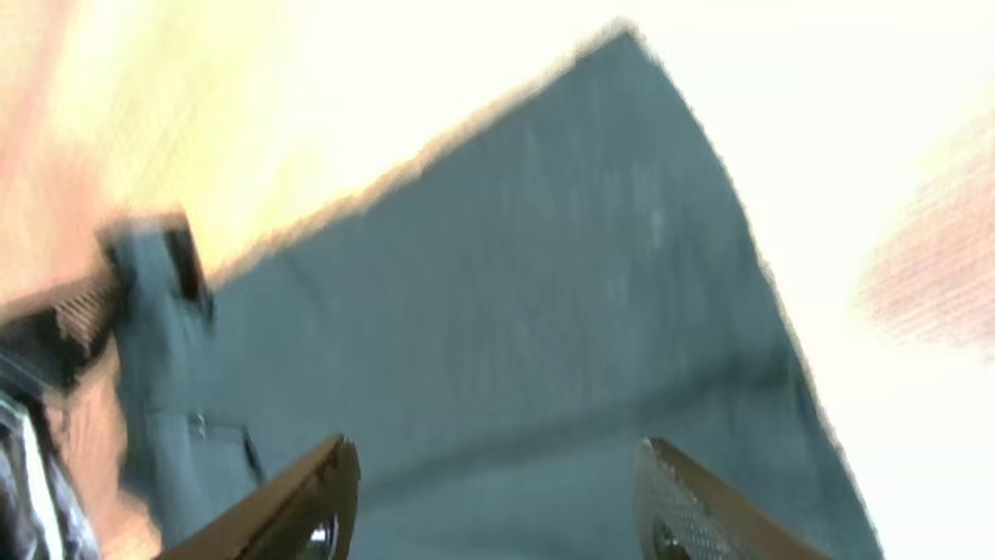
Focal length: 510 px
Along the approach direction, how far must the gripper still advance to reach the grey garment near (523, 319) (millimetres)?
166mm along the approach axis.
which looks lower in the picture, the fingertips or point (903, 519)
In the picture, point (903, 519) appears lower than the fingertips.
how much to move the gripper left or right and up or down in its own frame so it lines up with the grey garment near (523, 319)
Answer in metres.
Go 0.015m right and 0.062m down.
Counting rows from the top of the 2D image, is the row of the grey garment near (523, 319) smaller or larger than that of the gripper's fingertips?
The row number is smaller for the grey garment near (523, 319).
